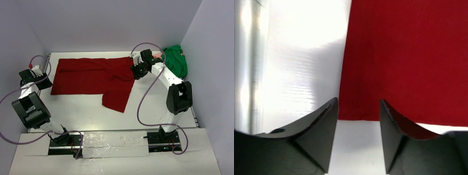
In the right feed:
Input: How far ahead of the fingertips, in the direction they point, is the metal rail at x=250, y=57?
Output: Projected onto the approach axis, the distance from the fingertips to the metal rail at x=250, y=57 comes to 0.047 meters.
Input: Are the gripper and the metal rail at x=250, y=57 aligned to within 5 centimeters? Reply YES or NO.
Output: NO
